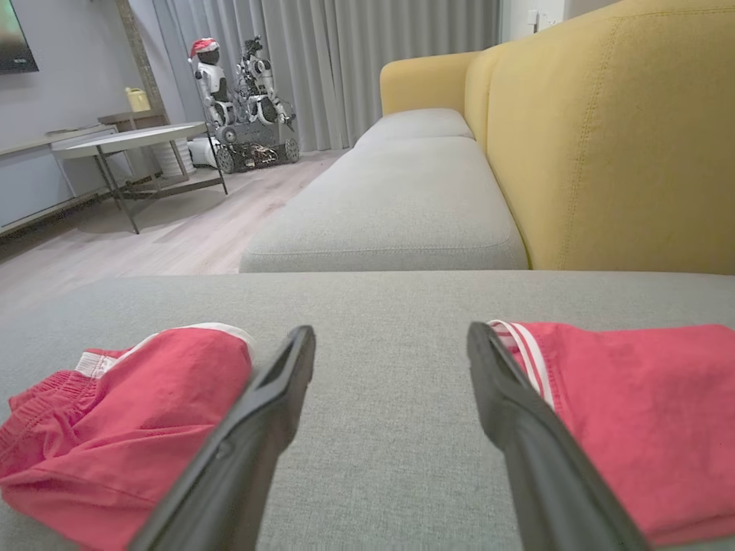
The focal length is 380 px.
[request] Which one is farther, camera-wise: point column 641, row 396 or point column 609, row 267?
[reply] That's point column 609, row 267.
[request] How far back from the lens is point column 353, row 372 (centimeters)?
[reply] Point column 353, row 372 sits about 32.3 cm away.
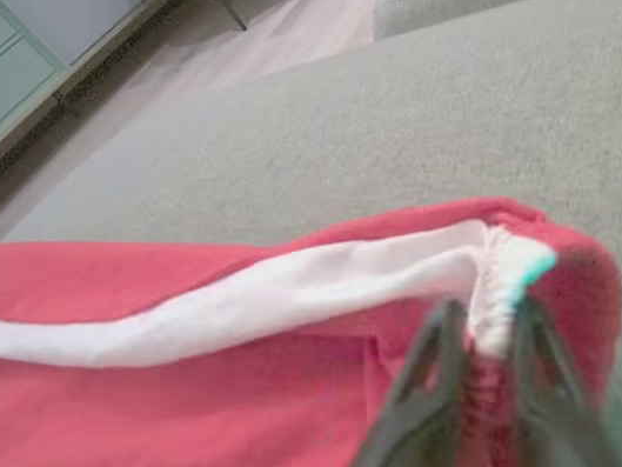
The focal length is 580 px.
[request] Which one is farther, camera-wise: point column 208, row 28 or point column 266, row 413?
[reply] That's point column 208, row 28.
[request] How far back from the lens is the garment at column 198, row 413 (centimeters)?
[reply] The garment at column 198, row 413 sits about 15.3 cm away.
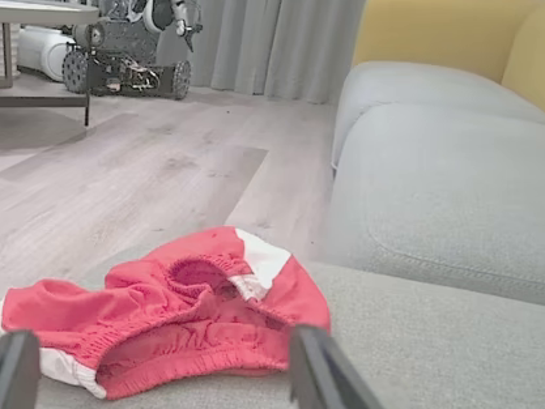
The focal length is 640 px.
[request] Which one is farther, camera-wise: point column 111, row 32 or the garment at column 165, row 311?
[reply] That's point column 111, row 32.
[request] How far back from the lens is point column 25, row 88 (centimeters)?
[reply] Point column 25, row 88 sits about 325.4 cm away.
